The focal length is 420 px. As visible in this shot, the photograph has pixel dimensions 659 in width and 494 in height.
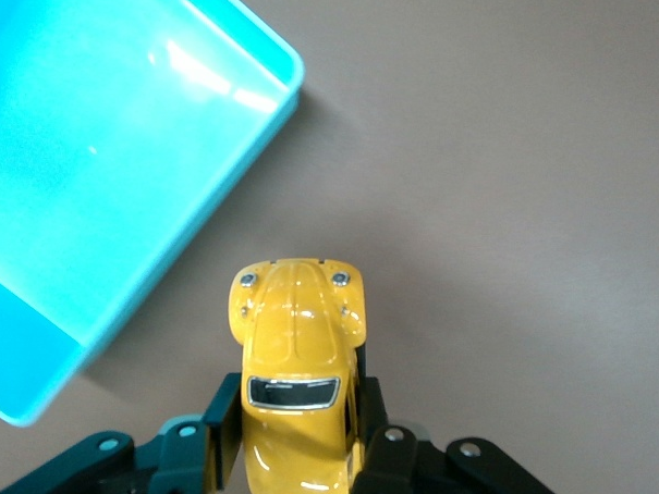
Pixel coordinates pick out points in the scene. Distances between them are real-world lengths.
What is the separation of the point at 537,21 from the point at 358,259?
244 mm

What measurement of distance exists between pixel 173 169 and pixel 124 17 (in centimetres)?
12.6

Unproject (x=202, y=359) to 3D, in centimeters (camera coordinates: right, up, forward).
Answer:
(-11.9, -10.5, 39.1)

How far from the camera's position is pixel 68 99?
1.161 feet

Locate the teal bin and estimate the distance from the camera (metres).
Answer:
(194,218), 0.287 metres

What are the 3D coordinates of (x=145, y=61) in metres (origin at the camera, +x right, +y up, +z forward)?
(-0.152, 0.153, 0.348)

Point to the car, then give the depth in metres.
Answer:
(296, 391), 0.134 metres

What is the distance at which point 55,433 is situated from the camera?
0.403m

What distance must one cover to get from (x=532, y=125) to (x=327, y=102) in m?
0.174

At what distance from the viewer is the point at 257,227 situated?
371 millimetres

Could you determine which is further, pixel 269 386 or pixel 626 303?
pixel 626 303

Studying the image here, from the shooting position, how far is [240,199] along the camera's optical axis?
0.367 m

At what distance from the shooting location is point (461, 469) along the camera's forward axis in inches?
3.96

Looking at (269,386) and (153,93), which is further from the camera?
(153,93)

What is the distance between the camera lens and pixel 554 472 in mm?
407

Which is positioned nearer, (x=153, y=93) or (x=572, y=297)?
(x=153, y=93)

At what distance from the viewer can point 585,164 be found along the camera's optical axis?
362 mm

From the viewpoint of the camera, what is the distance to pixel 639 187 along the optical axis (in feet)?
1.195

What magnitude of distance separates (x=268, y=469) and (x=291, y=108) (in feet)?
0.857
